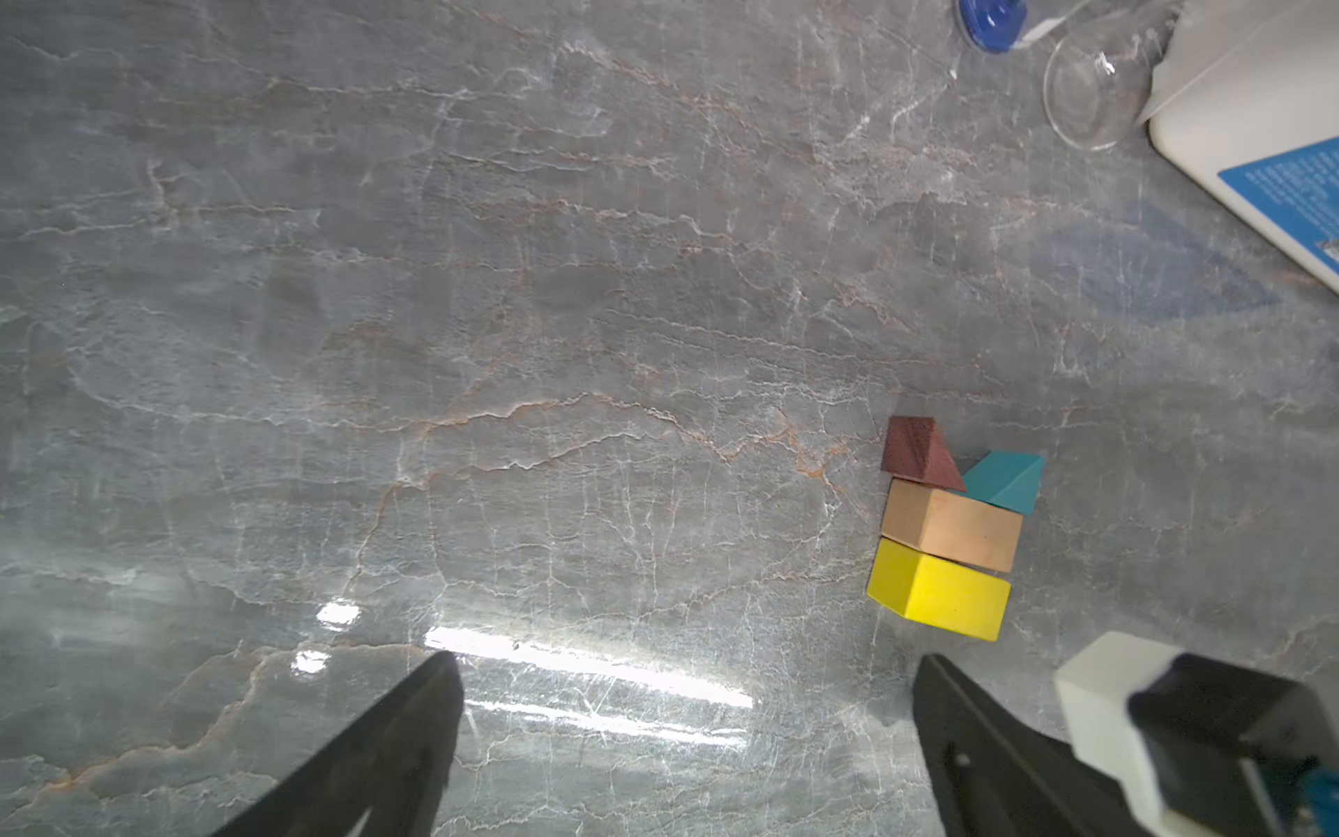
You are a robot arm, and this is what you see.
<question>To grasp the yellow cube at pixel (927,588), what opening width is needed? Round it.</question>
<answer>1 inch.</answer>
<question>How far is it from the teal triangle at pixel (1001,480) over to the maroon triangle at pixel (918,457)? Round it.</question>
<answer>2 inches.</answer>
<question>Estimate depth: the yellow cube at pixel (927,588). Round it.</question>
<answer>9 inches.</answer>
